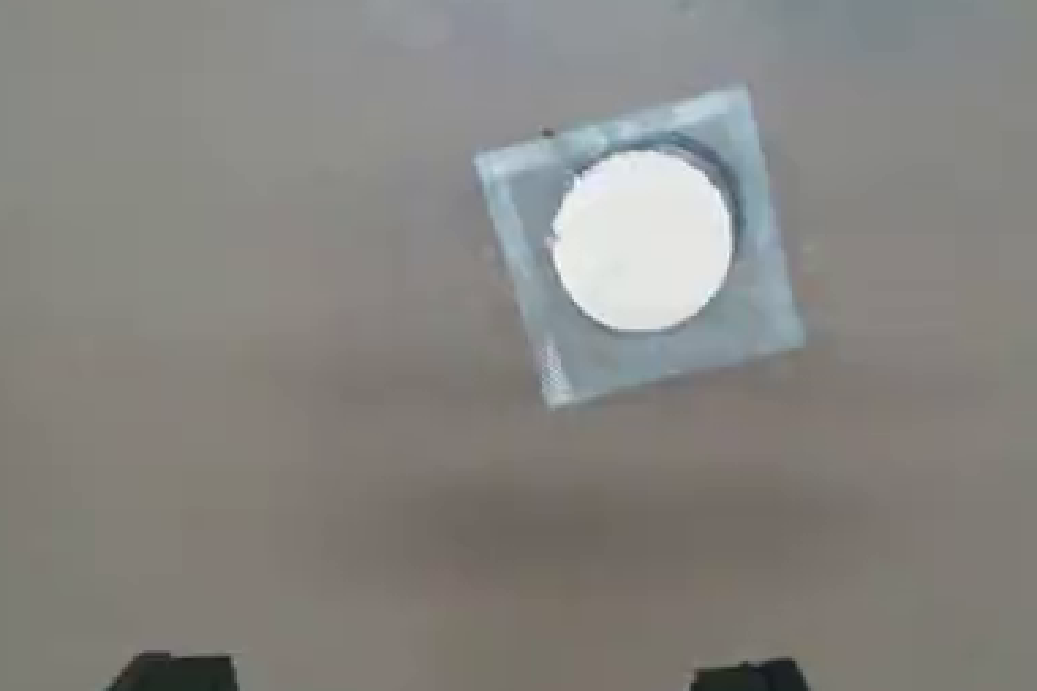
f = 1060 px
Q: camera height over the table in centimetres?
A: It's 62 cm up.
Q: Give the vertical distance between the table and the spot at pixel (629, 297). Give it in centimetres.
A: It's 13 cm up.
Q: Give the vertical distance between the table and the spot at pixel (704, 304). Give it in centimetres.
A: It's 12 cm up.
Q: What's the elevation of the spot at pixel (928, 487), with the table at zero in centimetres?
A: Its height is 0 cm.
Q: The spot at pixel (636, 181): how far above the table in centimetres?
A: It's 13 cm up.
